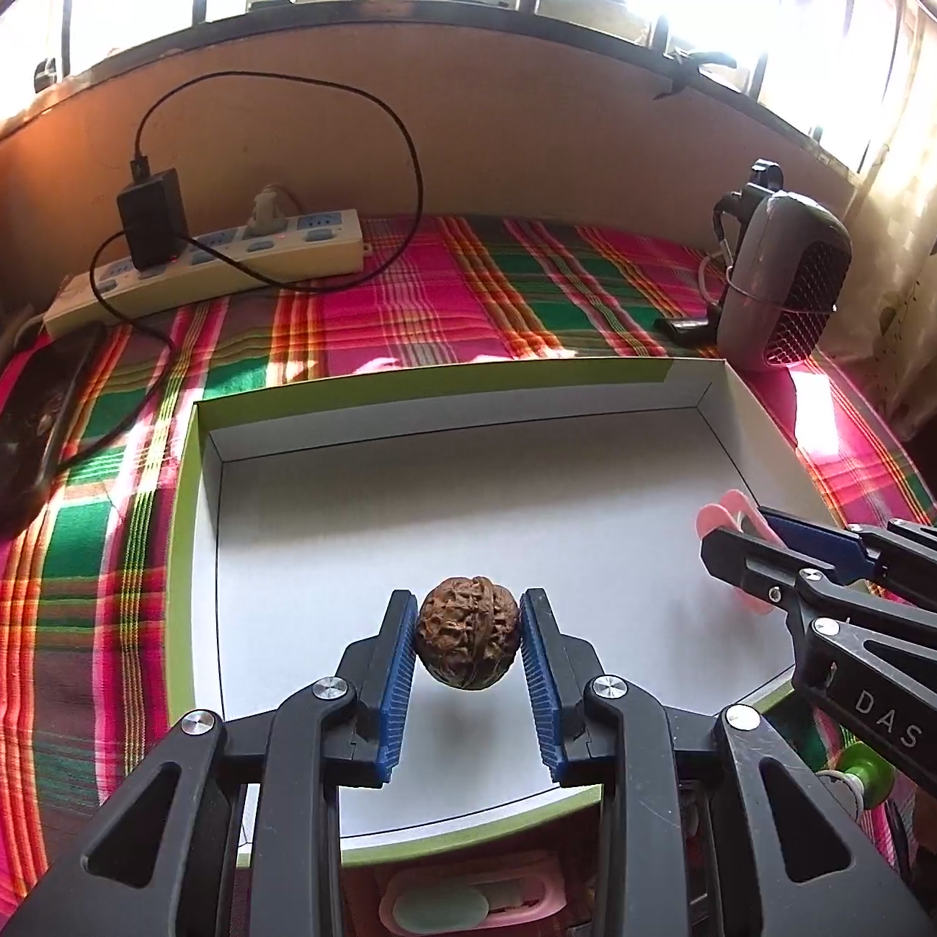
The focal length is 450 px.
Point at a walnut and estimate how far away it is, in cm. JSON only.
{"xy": [466, 641], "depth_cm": 10.1}
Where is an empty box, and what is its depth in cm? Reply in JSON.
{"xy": [466, 496], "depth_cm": 16.7}
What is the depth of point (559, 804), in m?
0.08
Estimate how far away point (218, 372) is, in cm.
19.9
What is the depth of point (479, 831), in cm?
7.7
